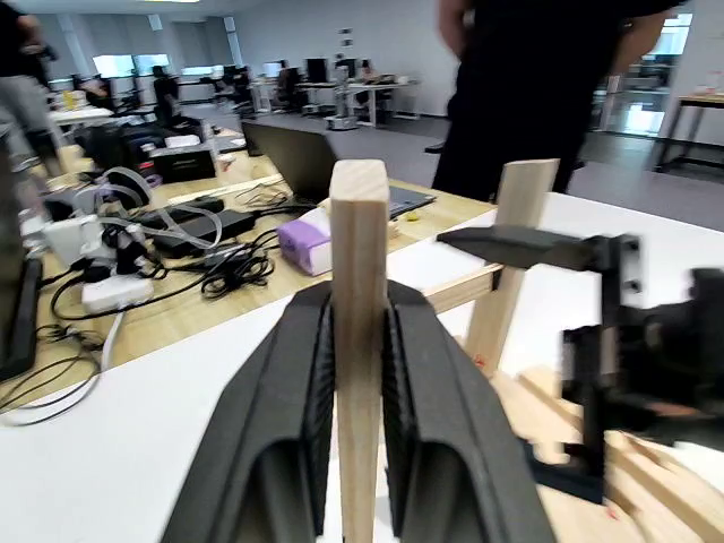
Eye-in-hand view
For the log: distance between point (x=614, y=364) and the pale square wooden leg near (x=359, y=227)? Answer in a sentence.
The pale square wooden leg near (x=359, y=227) lies at a distance from point (x=614, y=364) of about 137 millimeters.
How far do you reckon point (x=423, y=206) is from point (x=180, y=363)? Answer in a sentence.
Point (x=180, y=363) lies at a distance from point (x=423, y=206) of about 722 millimeters.
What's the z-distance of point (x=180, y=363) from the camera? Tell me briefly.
The z-distance from the camera to point (x=180, y=363) is 440 millimeters.
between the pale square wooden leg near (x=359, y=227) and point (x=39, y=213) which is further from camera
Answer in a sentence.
Of the pale square wooden leg near (x=359, y=227) and point (x=39, y=213), the camera is farther from point (x=39, y=213).
